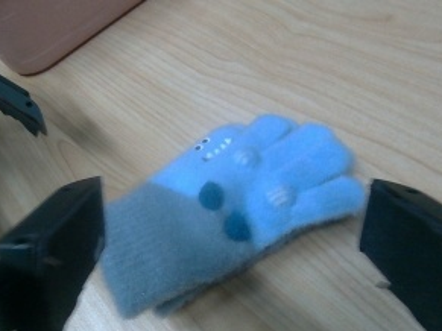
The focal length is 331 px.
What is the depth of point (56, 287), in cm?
6.9
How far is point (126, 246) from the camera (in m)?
0.143
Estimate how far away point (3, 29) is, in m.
0.250
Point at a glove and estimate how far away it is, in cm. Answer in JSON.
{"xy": [234, 205], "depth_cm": 15.9}
